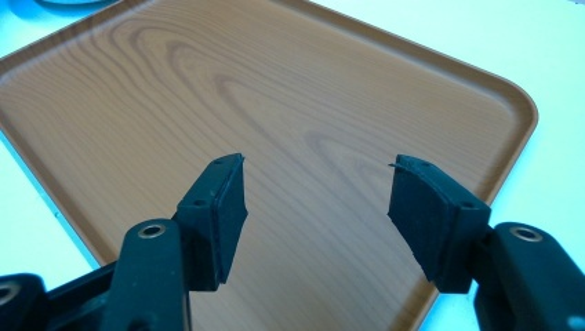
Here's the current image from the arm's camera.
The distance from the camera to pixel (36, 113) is 23.7 centimeters.
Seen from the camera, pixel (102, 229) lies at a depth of 17.8 centimeters.
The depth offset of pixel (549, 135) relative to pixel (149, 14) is -11.3 centimeters.
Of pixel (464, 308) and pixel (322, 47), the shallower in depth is pixel (464, 308).
